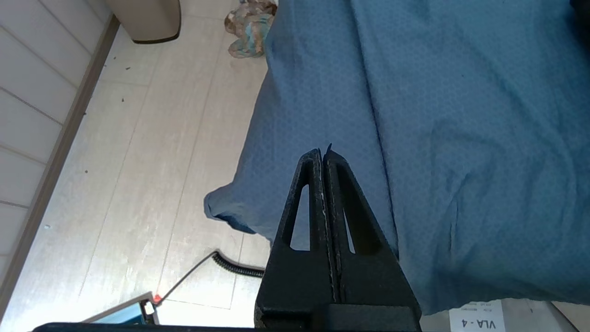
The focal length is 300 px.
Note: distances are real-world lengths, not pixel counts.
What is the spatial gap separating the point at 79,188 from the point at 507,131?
1.042 meters

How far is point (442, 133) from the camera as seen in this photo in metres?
0.291

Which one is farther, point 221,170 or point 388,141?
point 221,170

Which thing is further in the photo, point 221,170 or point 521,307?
point 221,170

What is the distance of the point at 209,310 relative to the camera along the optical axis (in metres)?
0.801

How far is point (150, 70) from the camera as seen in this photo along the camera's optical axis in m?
0.993

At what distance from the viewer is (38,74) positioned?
0.826 m

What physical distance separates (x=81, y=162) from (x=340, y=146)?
91.9cm

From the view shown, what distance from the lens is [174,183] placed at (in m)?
0.893

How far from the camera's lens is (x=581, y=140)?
29.4cm

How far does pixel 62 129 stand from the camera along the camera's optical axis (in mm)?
926

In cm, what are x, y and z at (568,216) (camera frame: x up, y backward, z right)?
(-4.7, -29.9, 27.5)

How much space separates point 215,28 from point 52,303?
966 millimetres

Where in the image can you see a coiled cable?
[235, 267]

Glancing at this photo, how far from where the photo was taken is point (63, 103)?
923 mm

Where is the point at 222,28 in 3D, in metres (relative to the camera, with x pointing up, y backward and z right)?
(0.491, -1.036, -0.252)

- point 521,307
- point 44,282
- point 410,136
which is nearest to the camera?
point 410,136

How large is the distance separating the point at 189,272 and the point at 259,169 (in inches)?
24.70
